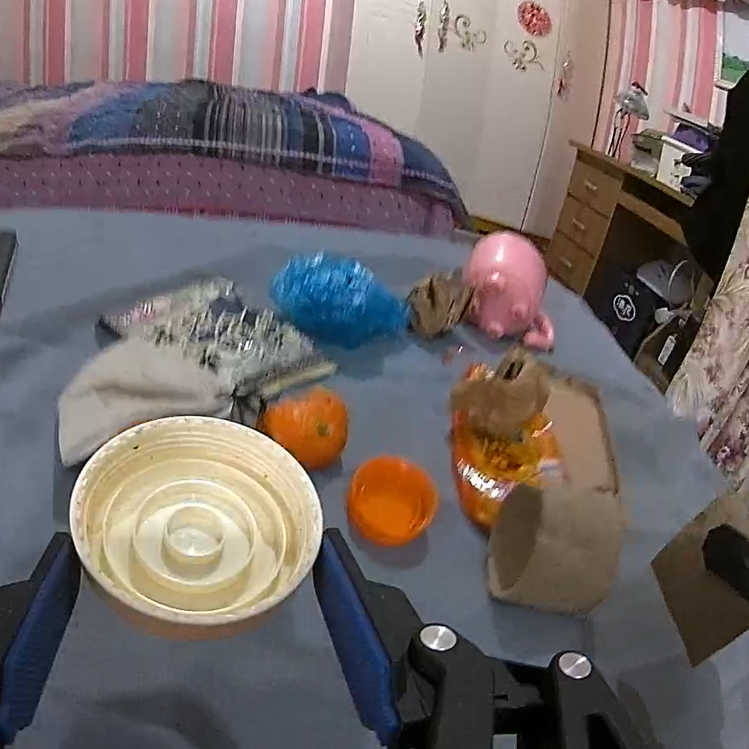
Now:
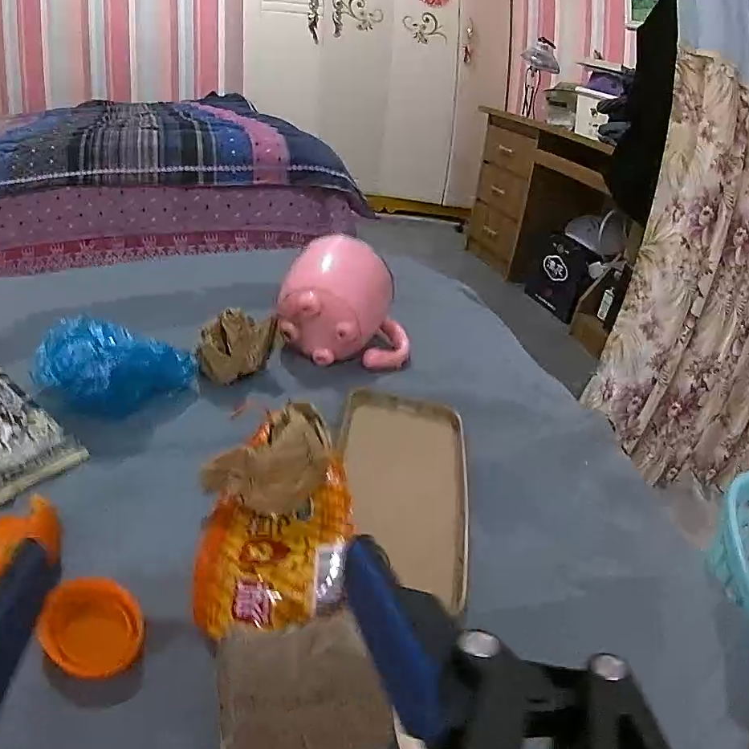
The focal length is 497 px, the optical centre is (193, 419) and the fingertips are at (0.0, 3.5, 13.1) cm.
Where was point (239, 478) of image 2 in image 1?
[482, 402]
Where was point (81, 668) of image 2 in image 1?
[381, 535]
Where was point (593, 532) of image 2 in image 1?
[694, 495]
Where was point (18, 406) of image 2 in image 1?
[269, 318]
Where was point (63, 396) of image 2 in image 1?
[311, 317]
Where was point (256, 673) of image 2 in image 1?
[560, 509]
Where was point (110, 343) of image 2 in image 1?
[362, 278]
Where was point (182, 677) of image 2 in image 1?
[460, 551]
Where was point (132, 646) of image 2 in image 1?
[423, 520]
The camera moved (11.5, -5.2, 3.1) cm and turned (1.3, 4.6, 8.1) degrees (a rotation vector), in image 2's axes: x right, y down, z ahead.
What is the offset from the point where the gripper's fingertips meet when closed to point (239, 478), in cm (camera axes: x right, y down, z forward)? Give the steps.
Same point in image 1: (482, 402)
Lens distortion: too large to triangulate
Depth by eye ≈ 21.8 cm
Right of the camera = (x − centre x) × depth ÷ focal length = (239 − 193) × 21.8 ÷ 497 = 2.0 cm
Down from the camera = (y − centre y) × depth ÷ focal length = (478 − 419) × 21.8 ÷ 497 = 2.6 cm
From the fingertips = (right, down, depth) − fingertips = (2.0, 2.6, 21.8) − (0.0, 3.5, 13.1) = (2.0, -0.9, 8.7) cm
If I closed now, would that point be between the fingertips? no
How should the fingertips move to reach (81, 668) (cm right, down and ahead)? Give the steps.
Same point in image 1: (381, 535)
Lens distortion: too large to triangulate
Depth by eye ≈ 16.8 cm
Right of the camera ≈ -4.2 cm
Down from the camera ≈ 9.4 cm
From the fingertips = (right, down, depth) − fingertips = (-4.2, 9.4, 16.8) − (0.0, 3.5, 13.1) = (-4.2, 5.9, 3.7) cm
If I closed now, would that point be between the fingertips? no
